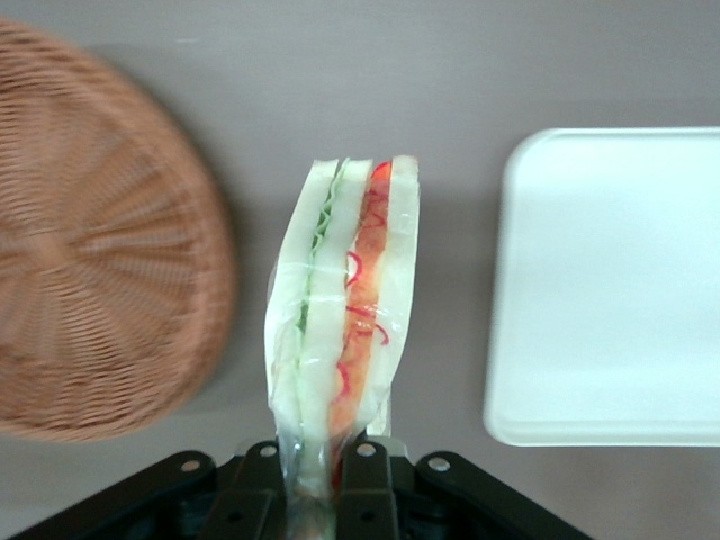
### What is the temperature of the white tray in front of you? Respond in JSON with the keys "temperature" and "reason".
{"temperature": null, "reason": "The photo can't show how warm or cold the tray is."}

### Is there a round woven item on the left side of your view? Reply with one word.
Yes

### Given point <206, 479> and point <108, 361>, return the one farther from the camera.
Point <108, 361>

### Is the plastic-wrapped triangular sandwich located at <343, 326> at a shallower depth than point <213, 304>? Reply YES or NO.
YES

### Between point <206, 479> and the plastic-wrapped triangular sandwich located at <343, 326>, what's the distance?
5.5 cm

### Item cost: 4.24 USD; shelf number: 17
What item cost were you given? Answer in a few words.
4.24 USD

### Measure how much further back point <51, 452> is relative to point <168, 200>.
9.1 cm

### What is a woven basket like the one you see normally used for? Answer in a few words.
Holding or serving items

